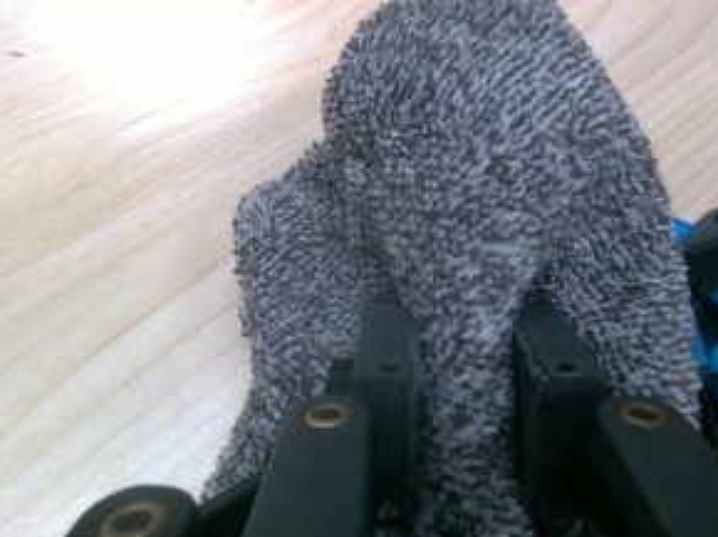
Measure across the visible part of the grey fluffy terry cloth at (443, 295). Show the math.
Physical size ≈ 7.7 cm
Opposite edges: (243, 295), (687, 295)
Size in pixels = 687 - 243 = 444 px
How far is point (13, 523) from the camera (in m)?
0.115
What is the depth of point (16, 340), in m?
0.131
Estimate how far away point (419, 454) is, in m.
0.078
